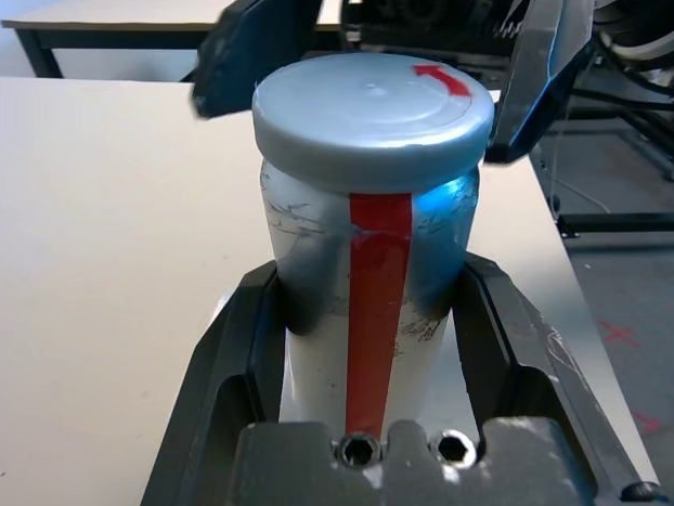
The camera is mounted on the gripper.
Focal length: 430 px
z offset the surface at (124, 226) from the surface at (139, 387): 12cm
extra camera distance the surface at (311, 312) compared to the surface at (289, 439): 4cm
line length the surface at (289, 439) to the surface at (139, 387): 22cm
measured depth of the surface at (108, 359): 26cm
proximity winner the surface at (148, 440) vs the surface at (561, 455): the surface at (561, 455)
